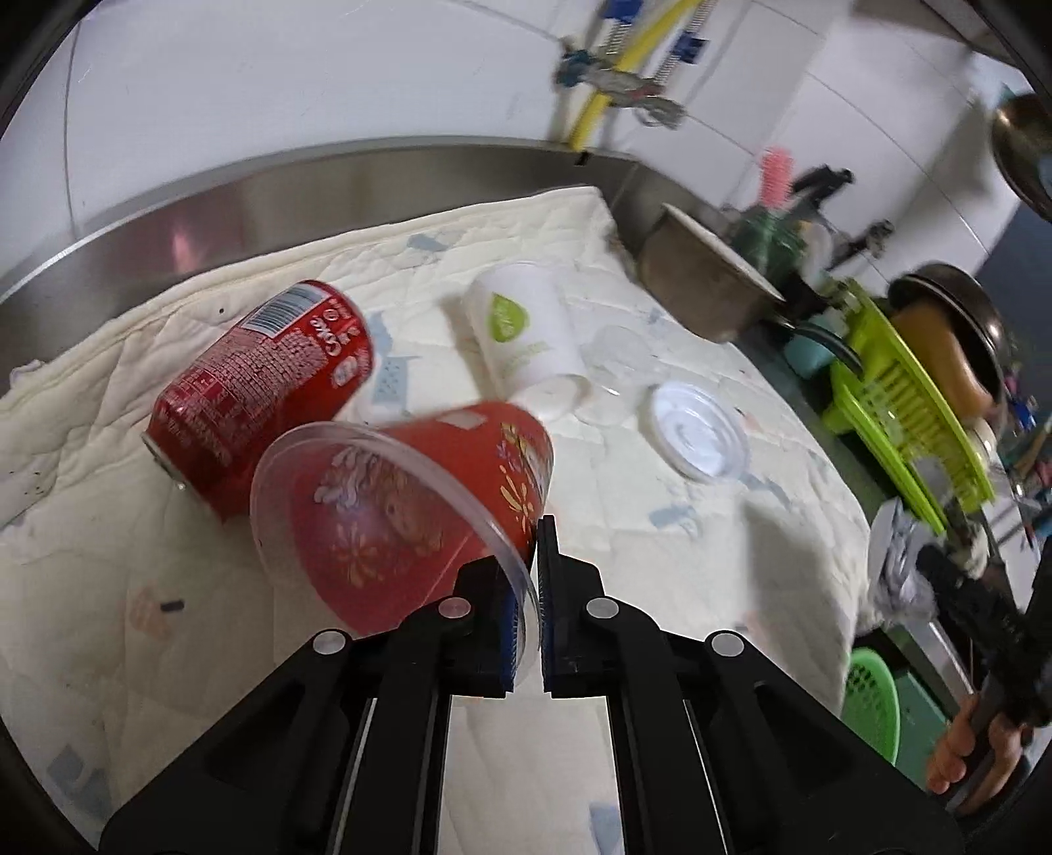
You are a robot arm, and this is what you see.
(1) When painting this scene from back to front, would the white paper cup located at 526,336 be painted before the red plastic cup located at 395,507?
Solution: yes
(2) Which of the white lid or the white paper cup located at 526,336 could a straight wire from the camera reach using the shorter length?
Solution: the white paper cup
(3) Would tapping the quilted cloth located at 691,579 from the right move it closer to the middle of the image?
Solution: yes
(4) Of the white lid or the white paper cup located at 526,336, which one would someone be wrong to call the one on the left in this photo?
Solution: the white lid
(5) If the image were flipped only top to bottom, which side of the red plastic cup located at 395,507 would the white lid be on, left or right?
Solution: right
